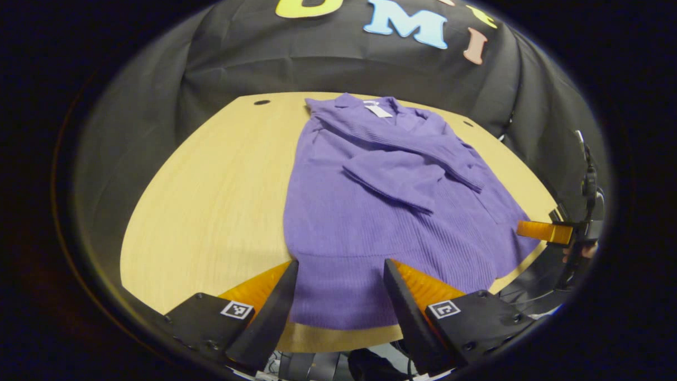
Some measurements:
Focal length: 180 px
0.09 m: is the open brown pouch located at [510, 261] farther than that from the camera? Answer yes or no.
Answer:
This photo doesn't show any open brown pouch.
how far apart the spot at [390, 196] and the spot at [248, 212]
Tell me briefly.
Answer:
Straight line: 0.180 m.
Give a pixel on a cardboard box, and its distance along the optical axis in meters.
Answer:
I can't answer that: there isn't a cardboard box in the photo.
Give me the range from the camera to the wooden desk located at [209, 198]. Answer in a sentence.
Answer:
The wooden desk located at [209, 198] sits about 0.205 m away.
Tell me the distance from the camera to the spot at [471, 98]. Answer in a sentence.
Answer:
I'd say 0.652 m.
